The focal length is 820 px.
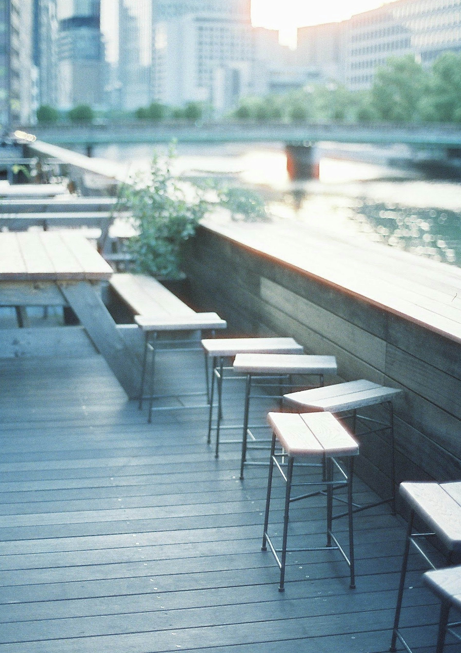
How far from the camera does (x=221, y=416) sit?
13.2 ft

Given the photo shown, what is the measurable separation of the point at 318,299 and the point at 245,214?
2.46 metres

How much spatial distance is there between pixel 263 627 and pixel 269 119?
63.1 meters

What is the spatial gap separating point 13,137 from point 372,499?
15.4 m

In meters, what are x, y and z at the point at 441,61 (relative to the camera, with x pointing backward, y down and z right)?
(-67.40, -21.74, 17.25)

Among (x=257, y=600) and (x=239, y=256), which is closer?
(x=257, y=600)

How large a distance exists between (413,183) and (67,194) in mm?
31349

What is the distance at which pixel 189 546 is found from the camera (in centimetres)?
290

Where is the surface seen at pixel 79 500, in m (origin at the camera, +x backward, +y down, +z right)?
(-3.27, 0.69, -0.60)

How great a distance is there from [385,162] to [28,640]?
59.6 metres

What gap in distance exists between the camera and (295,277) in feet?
14.5

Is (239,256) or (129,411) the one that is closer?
(129,411)

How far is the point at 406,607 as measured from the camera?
2.51m

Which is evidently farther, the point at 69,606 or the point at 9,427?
the point at 9,427

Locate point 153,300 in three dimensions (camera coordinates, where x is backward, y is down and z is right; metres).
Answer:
(-5.08, -0.16, -0.47)

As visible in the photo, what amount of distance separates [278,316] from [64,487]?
5.93ft

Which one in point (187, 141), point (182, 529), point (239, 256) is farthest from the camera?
point (187, 141)

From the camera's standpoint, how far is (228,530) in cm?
304

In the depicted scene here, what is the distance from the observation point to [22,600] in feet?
8.19

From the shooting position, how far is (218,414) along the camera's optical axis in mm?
3750

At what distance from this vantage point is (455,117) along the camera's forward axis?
6409 cm

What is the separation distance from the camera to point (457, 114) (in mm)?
63528

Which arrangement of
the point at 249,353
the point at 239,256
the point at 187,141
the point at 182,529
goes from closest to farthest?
the point at 182,529
the point at 249,353
the point at 239,256
the point at 187,141
